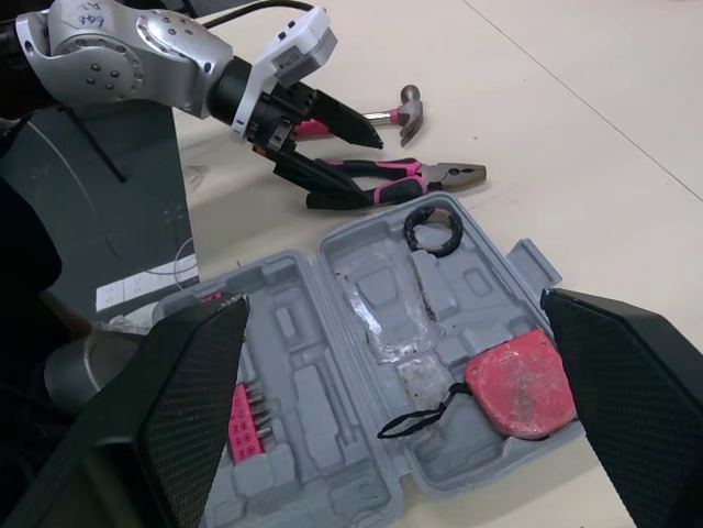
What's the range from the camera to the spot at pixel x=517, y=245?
From where the picture was taken, the spot at pixel x=517, y=245 is about 30.2cm away.
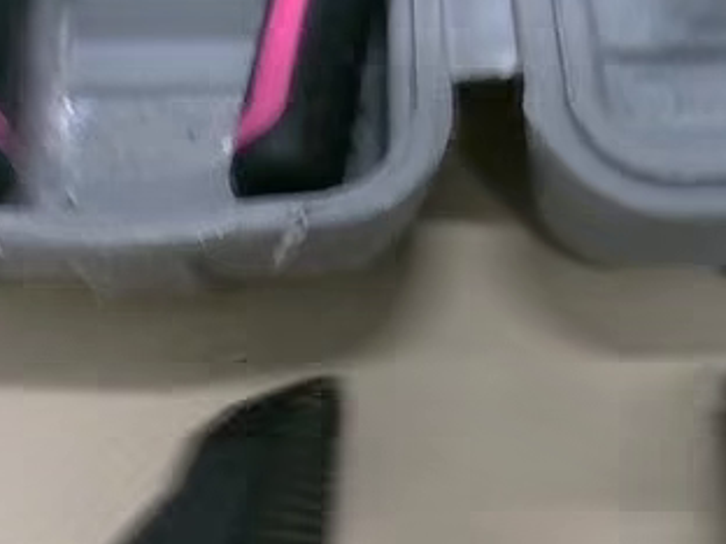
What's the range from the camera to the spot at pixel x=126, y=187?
From where the picture was taken, the spot at pixel x=126, y=187 is about 11.2cm away.
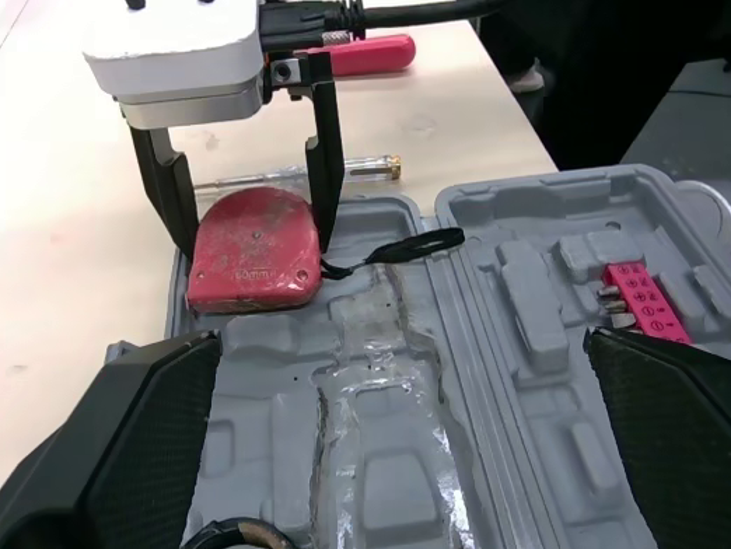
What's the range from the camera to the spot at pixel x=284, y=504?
From where the picture was taken, the spot at pixel x=284, y=504 is about 19.1cm away.
